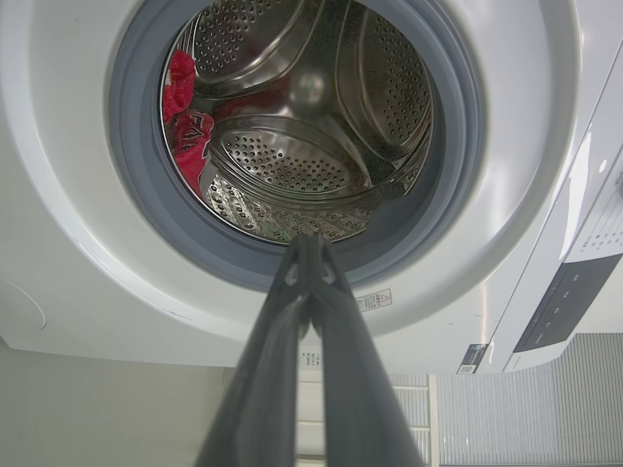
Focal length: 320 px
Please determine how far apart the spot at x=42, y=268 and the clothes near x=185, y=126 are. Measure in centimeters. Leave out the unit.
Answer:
26.4
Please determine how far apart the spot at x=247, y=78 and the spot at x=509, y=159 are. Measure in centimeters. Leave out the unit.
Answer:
51.9
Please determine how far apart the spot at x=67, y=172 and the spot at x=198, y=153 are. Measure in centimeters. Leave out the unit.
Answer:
17.9
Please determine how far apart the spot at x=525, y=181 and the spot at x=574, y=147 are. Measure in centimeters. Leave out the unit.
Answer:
4.8
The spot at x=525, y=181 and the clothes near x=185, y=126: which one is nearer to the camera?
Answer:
spot at x=525, y=181
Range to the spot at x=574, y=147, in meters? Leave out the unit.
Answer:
0.269
